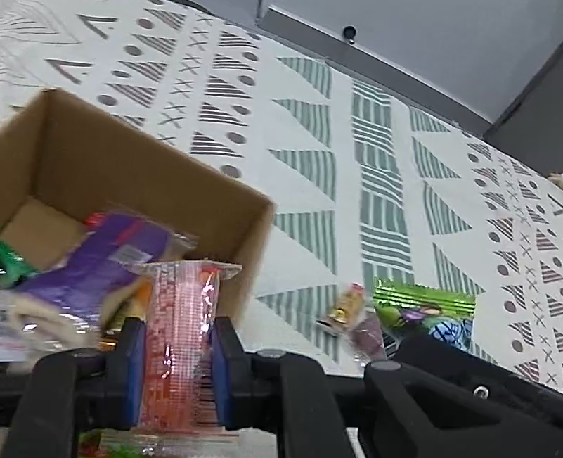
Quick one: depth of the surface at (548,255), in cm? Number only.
61.1
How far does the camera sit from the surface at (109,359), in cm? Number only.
10.3
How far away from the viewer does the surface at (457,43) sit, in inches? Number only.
62.3
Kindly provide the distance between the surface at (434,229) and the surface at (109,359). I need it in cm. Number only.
47.0
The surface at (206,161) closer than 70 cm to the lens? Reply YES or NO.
YES
